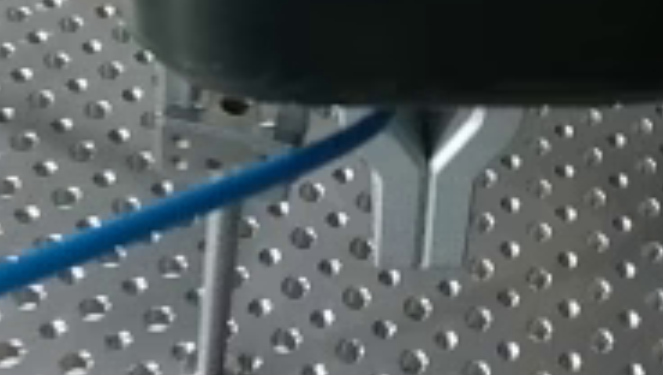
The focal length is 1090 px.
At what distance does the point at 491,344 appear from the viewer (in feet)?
1.14

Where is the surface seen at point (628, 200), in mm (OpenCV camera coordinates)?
(106, 4, 392)

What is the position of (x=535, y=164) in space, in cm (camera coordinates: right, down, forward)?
(7.4, -0.9, 39.8)

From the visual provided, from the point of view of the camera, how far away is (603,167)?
0.40 meters

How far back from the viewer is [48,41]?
40.5 cm

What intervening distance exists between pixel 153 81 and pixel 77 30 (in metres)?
0.04

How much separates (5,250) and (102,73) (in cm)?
8.6

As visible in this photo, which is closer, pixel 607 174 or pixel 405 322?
pixel 405 322

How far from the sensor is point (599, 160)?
404 millimetres

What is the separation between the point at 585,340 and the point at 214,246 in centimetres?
14.4

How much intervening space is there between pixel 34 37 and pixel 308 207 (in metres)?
0.13

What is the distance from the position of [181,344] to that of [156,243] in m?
0.04

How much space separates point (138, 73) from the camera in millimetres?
401

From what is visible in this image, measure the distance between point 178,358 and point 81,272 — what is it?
43 millimetres

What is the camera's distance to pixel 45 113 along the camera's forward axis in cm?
38.4

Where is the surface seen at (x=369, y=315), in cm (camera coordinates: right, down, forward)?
(1.2, 4.1, 34.8)

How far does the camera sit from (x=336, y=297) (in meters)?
0.35

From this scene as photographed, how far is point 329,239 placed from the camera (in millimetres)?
364

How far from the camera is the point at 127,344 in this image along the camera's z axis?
33.3cm
